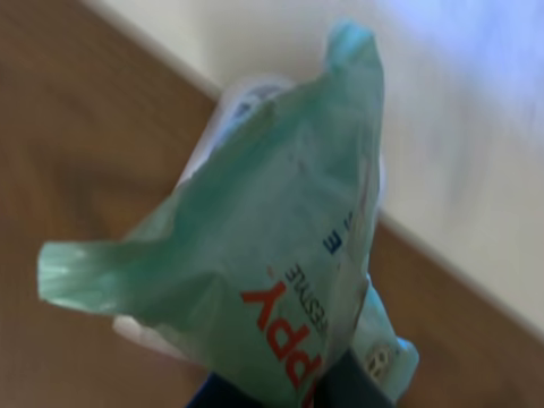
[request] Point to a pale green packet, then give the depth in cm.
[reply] (258, 261), 7cm
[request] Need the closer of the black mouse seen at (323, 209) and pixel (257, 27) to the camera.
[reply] I can't see the black mouse here.
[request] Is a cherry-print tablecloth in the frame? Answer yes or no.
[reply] no
